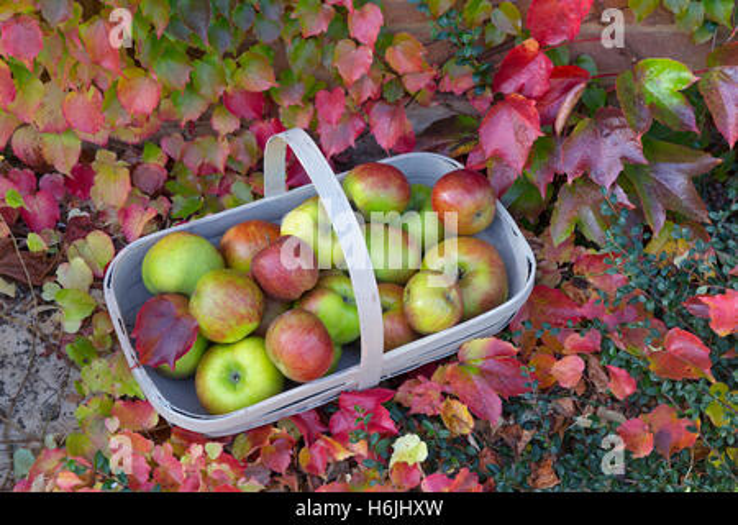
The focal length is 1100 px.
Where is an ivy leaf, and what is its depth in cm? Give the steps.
Position in the image: (669, 181)
Endpoints: (656, 233), (674, 145)
Apparent size = √((674 - 656)² + (233 - 145)²) = 90 px
Real size ≈ 8.6 cm
Distance = focal length × real size / apparent size = 1100 × 8.6 / 90 = 105.1 cm
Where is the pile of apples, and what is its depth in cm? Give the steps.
Position in the image: (310, 284)
Endpoints: (136, 320), (494, 215)
Apparent size = √((494 - 136)² + (320 - 215)²) = 373 px
Real size ≈ 32.5 cm
Distance = focal length × real size / apparent size = 1100 × 32.5 / 373 = 95.8 cm
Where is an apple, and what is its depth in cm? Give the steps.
Position in the image: (236, 376)
Endpoints: (195, 391), (273, 363)
Apparent size = √((273 - 195)² + (391 - 363)²) = 83 px
Real size ≈ 6.9 cm
Distance = focal length × real size / apparent size = 1100 × 6.9 / 83 = 91.4 cm
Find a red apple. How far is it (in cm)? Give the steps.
Position in the image: (471, 271)
Endpoints: (443, 241), (502, 302)
Apparent size = √((502 - 443)² + (302 - 241)²) = 85 px
Real size ≈ 7.5 cm
Distance = focal length × real size / apparent size = 1100 × 7.5 / 85 = 97.1 cm
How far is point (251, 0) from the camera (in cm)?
102.2
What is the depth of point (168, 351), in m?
0.898
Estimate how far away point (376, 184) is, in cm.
100.6
